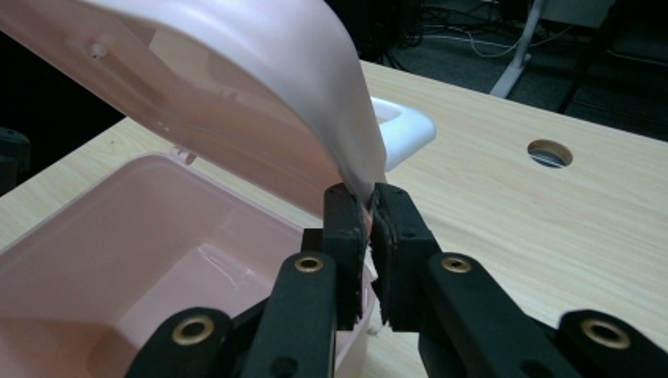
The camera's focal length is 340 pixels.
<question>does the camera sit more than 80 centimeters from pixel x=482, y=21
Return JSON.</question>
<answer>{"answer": true}</answer>
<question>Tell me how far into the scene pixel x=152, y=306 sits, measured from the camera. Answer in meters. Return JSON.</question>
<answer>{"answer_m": 0.313}</answer>
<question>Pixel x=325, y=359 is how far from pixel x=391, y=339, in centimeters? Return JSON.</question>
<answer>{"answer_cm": 26.1}</answer>
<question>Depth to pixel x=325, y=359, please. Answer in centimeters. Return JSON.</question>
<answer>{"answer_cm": 4.9}</answer>
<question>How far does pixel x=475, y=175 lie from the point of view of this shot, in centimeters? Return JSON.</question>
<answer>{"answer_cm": 39.5}</answer>
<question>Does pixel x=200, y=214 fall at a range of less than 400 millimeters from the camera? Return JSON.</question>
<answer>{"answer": true}</answer>
